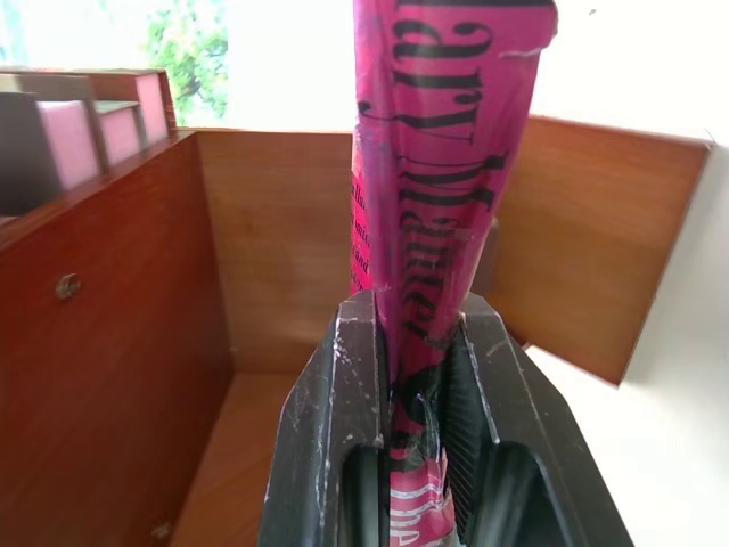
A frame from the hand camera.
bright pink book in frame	Yes
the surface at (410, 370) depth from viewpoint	7.3 centimeters
